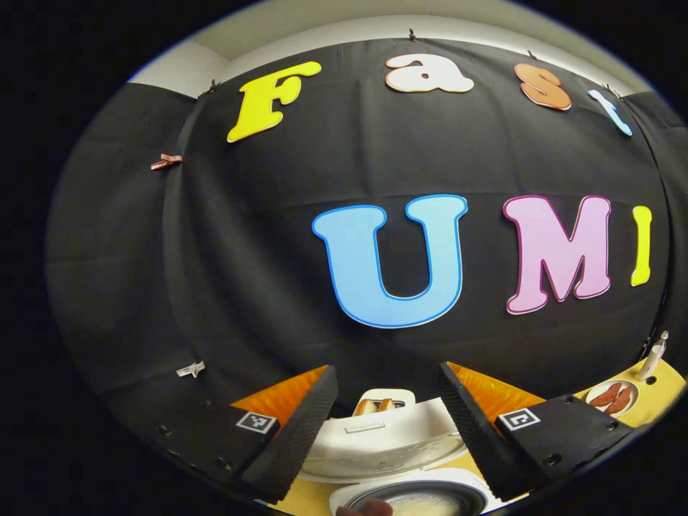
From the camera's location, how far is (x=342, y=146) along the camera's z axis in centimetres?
46.9

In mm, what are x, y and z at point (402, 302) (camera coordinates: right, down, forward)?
(121, 106, 463)

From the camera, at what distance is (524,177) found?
364 mm

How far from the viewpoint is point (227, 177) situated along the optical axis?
54.1 cm

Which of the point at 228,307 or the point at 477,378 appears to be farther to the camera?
the point at 228,307

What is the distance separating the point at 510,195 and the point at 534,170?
10.8cm

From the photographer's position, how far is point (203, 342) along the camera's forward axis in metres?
0.576

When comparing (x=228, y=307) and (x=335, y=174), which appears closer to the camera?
(x=335, y=174)

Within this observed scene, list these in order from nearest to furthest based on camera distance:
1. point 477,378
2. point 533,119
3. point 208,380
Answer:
point 477,378 < point 533,119 < point 208,380

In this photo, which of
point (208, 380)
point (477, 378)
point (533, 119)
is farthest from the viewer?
point (208, 380)

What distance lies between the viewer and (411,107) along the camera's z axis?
16.57 inches

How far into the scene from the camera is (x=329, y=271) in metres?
0.497

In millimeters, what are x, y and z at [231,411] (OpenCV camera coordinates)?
(-55, 76, 71)

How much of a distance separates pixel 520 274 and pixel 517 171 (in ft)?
0.878

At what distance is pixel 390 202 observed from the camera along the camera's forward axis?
45.2cm

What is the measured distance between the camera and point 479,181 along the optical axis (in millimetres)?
399

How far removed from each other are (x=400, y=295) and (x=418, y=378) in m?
0.255

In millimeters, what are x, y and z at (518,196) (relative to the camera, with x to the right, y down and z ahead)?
(370, -159, 374)

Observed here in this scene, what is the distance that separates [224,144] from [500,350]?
3.208ft

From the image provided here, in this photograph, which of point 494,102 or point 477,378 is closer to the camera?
point 477,378

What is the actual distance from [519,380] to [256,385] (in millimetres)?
767

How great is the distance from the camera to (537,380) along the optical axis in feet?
1.230

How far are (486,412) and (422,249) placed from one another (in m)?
0.407
